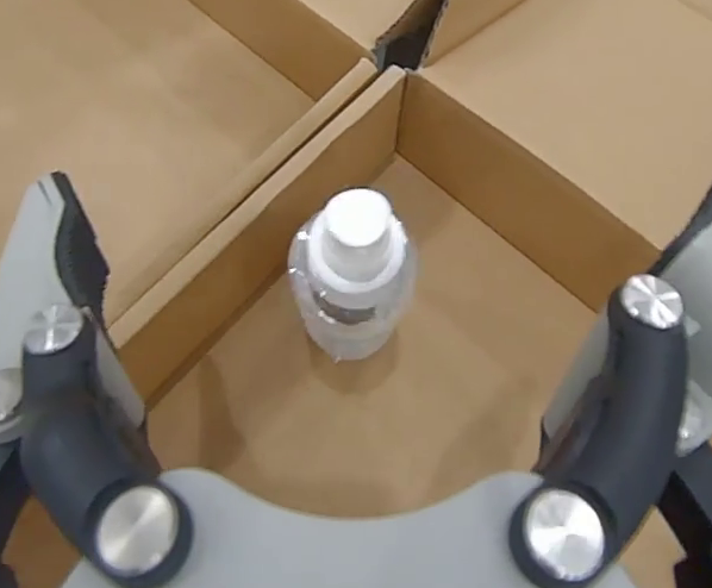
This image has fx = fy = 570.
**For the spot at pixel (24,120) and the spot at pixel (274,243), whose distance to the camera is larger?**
The spot at pixel (24,120).

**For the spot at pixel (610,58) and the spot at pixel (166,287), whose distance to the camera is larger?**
The spot at pixel (610,58).

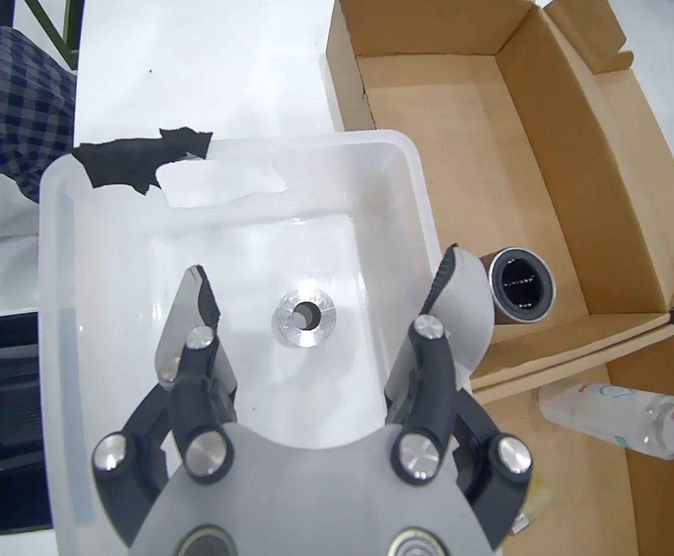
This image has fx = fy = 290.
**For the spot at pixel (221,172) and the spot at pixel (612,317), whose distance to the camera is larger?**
The spot at pixel (612,317).

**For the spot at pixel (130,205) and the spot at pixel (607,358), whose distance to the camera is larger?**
The spot at pixel (607,358).

